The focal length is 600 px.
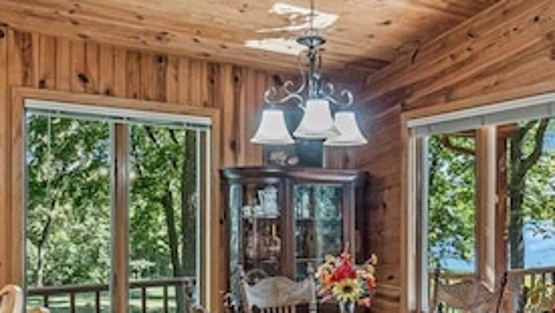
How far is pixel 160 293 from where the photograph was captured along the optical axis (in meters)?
4.34

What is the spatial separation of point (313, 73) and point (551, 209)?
1.84m

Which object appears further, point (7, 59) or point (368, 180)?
point (368, 180)

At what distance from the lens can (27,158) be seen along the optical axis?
158 inches

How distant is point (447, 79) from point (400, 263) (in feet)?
4.56

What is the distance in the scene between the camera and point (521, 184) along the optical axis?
151 inches

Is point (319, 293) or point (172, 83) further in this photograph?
point (172, 83)

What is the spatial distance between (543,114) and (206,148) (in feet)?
7.65

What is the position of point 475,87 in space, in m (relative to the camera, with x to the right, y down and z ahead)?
(1.31, -0.44, 3.96)

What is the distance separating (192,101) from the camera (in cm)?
445

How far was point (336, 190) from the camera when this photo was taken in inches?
184

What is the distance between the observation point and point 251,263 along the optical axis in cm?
437

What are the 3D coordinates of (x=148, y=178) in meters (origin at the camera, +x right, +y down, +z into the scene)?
(-0.90, 0.17, 4.38)

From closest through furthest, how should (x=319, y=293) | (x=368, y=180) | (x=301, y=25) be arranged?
(x=319, y=293)
(x=301, y=25)
(x=368, y=180)

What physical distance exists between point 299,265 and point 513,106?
1.89 metres

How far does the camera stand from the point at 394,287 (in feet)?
14.8

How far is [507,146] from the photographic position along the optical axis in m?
3.95

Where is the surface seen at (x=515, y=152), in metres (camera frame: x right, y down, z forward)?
(1.57, -0.02, 3.89)

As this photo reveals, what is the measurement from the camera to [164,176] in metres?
4.44

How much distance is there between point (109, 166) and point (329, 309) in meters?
1.87

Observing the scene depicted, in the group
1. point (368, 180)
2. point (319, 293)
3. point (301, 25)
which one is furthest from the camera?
point (368, 180)

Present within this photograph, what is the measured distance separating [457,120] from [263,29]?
1.45 meters
